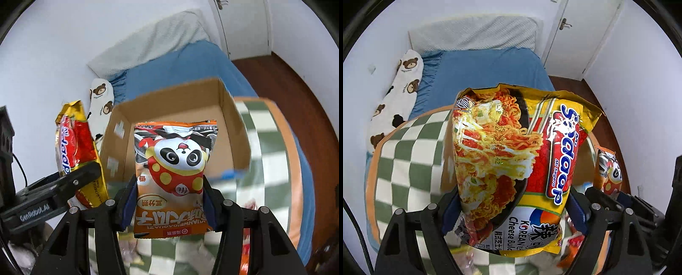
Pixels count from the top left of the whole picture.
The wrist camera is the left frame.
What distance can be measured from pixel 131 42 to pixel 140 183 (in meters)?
1.606

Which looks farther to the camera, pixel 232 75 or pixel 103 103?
pixel 103 103

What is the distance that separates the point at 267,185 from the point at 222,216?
278 millimetres

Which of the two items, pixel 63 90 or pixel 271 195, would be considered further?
pixel 63 90

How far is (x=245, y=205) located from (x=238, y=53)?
194.3 centimetres

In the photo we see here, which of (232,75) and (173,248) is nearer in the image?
(173,248)

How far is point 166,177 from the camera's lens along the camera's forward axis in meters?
0.099

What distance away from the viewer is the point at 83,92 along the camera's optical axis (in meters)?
1.158

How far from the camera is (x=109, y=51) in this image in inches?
46.09

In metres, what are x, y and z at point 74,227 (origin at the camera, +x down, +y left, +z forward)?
(0.047, 0.052, 0.047)

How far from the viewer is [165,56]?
4.064 feet

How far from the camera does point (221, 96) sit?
0.338 meters

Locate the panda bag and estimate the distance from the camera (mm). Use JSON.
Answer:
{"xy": [175, 175], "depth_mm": 99}

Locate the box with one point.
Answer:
(233, 135)

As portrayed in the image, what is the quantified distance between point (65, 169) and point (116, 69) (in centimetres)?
167.6

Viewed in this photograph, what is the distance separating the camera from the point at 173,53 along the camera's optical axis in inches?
46.98

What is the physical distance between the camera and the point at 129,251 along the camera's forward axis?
284 mm

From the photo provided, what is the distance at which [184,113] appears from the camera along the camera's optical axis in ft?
1.334

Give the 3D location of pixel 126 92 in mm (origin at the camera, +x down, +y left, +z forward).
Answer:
(-505, 422, 1217)
